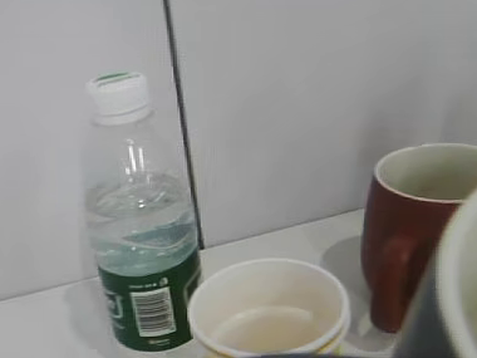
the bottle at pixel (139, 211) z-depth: 32 centimetres.
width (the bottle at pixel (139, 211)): 6 centimetres.
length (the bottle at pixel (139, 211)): 15 centimetres.
